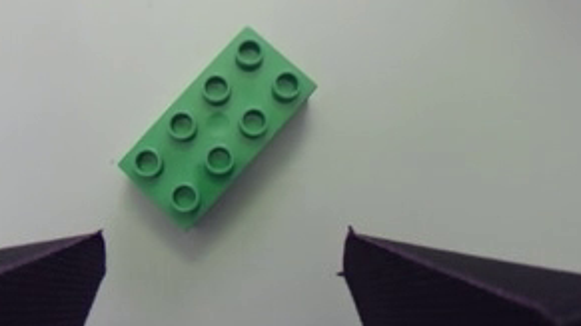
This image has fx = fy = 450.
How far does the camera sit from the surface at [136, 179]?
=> Measured from the camera, the surface at [136, 179] is 136 millimeters away.
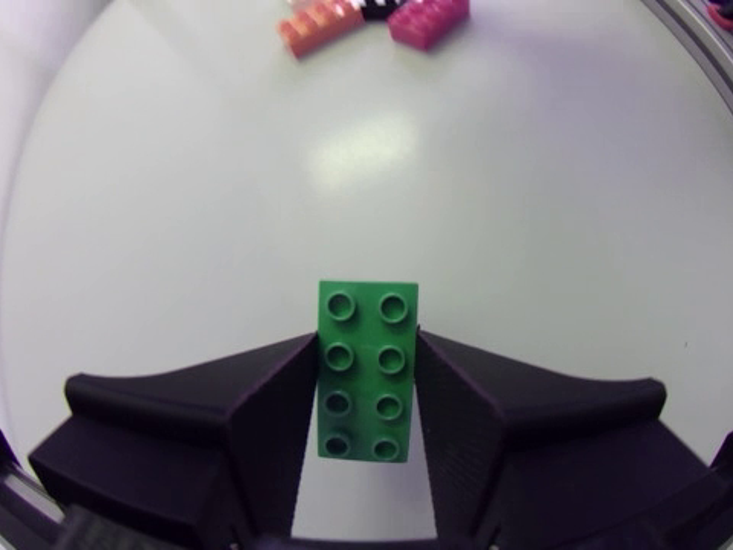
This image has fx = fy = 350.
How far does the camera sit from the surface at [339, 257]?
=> Measured from the camera, the surface at [339, 257] is 188 millimeters away.
